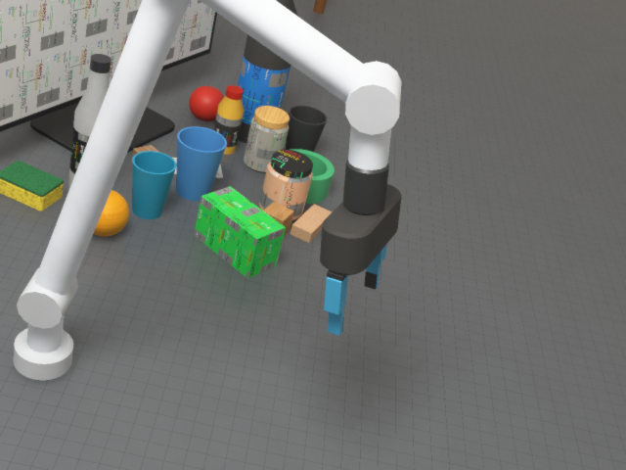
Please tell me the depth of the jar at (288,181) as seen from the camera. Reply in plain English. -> It's roughly 1.46 m from the lens.
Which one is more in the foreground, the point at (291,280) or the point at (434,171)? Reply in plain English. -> The point at (291,280) is closest.
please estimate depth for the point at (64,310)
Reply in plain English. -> Somewhere near 1.05 m.
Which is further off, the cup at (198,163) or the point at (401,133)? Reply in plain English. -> The point at (401,133) is the more distant one.
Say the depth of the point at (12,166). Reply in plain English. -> Its depth is about 1.40 m.
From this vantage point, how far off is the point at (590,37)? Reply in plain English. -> 2.69 m.
